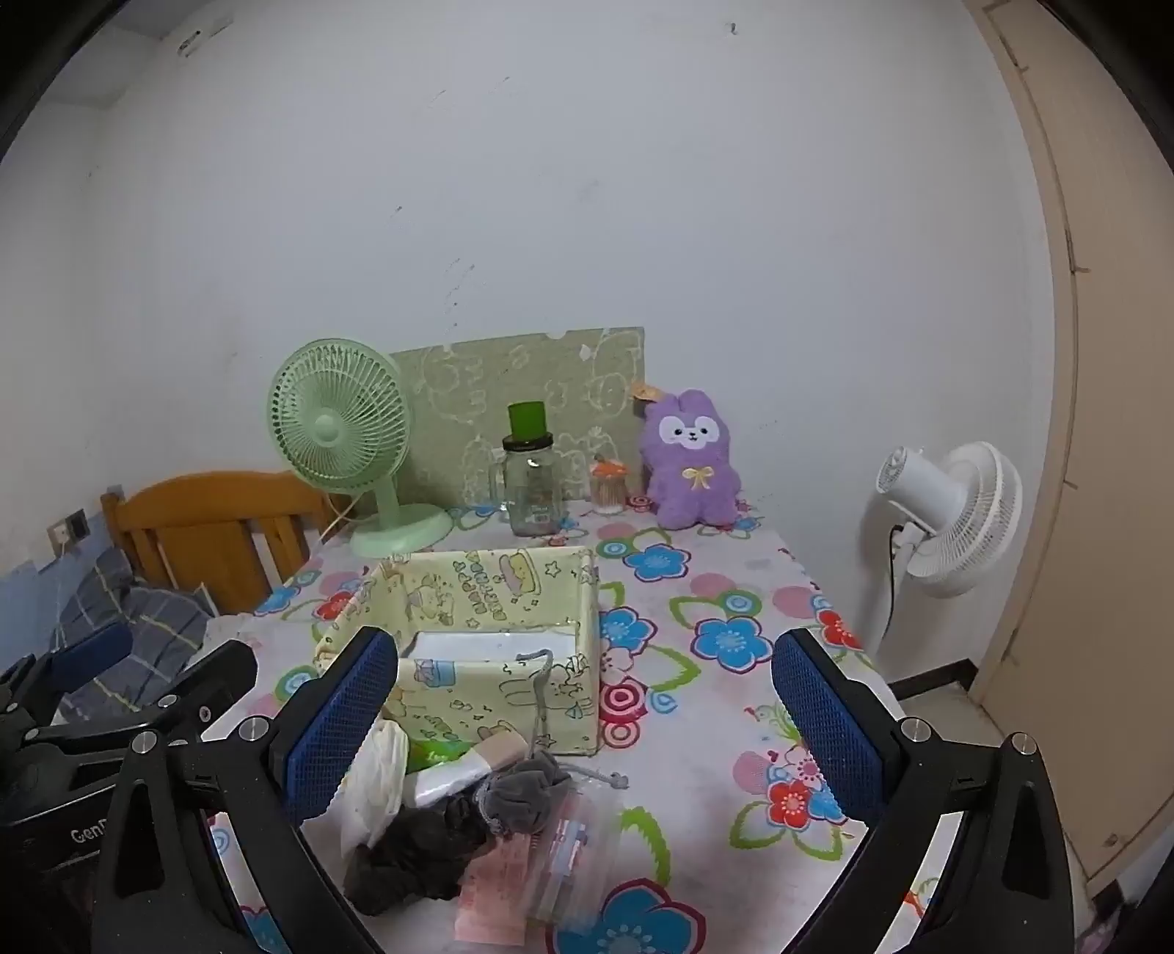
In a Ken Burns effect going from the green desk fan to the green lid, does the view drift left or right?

right

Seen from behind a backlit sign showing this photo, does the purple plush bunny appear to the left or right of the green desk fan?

left

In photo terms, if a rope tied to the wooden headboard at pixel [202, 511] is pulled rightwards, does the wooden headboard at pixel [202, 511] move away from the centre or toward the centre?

toward the centre

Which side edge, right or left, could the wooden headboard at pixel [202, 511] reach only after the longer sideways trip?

right

